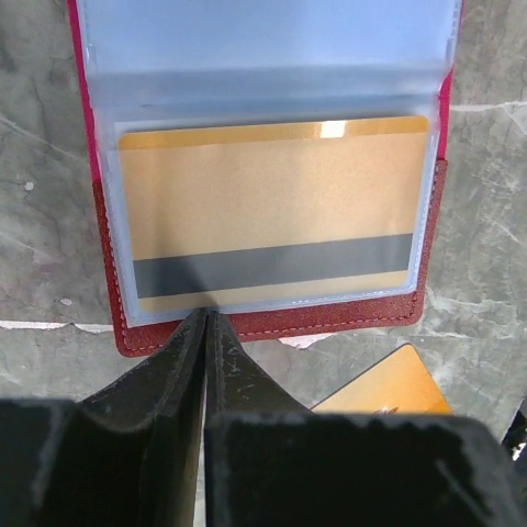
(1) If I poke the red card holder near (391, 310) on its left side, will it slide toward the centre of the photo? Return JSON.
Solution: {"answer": "no"}
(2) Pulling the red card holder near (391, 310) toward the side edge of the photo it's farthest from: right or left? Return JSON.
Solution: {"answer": "left"}
